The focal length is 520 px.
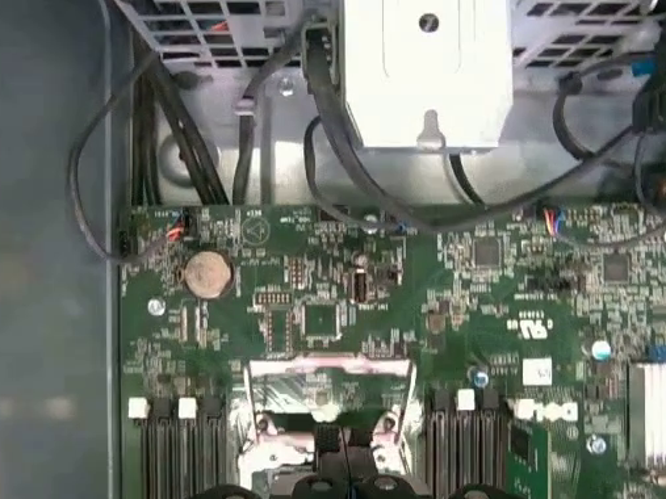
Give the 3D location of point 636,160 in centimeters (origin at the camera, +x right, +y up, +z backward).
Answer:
(13.0, 3.8, -22.7)

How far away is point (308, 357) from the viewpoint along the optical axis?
229 millimetres

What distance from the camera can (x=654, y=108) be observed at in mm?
181

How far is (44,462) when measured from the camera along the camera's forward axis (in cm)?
16.5

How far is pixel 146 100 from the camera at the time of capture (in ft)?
0.783

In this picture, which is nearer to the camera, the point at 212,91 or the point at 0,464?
the point at 0,464

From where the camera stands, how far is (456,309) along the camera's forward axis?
0.233m

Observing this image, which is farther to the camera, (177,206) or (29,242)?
(177,206)

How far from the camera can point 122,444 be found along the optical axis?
22.4 centimetres

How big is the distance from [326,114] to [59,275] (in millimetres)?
107

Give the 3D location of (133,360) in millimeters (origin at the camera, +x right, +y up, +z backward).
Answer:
(-88, -49, -226)

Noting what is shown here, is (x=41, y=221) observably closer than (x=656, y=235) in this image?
Yes

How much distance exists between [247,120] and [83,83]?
0.073 m

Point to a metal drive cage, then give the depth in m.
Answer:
(428, 32), 0.150 m

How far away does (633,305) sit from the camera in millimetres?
236

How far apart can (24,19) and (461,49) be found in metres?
0.131

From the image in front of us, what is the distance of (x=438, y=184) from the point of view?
0.246 metres

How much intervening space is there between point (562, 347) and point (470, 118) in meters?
0.133
